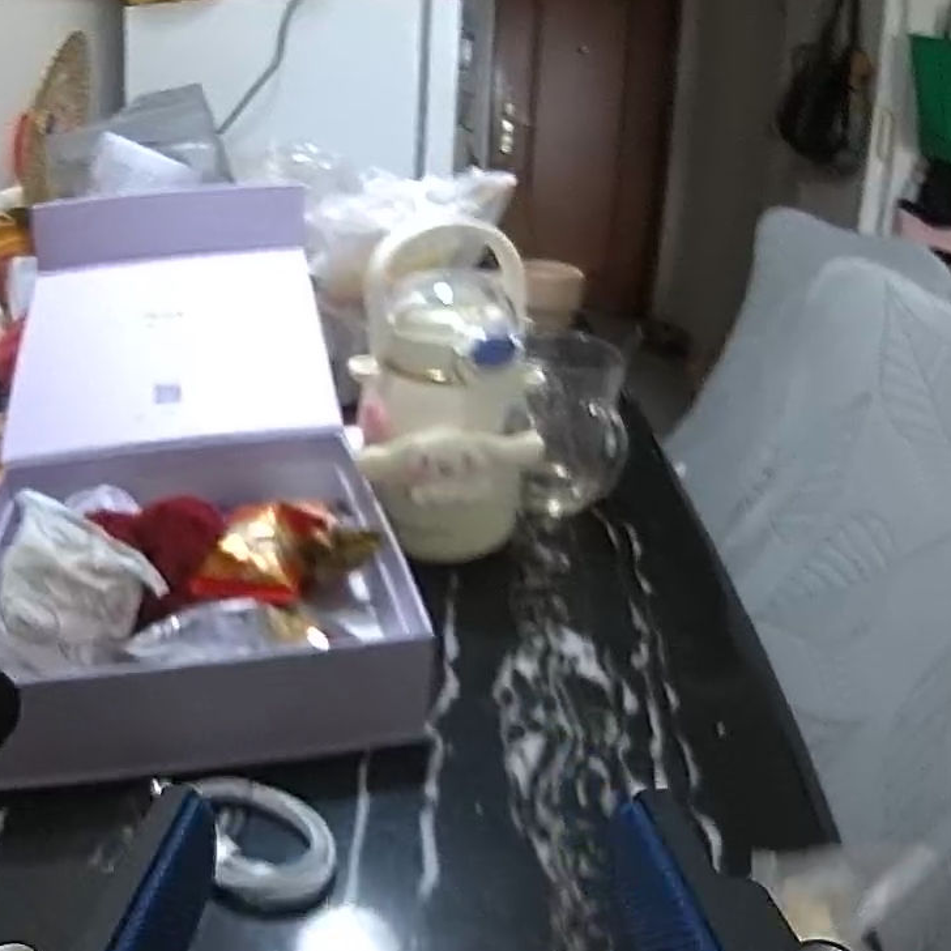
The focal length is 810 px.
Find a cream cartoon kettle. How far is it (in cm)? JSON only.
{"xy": [450, 447], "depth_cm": 41.7}
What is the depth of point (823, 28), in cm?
170.1
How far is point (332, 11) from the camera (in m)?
0.942
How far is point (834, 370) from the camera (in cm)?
54.5
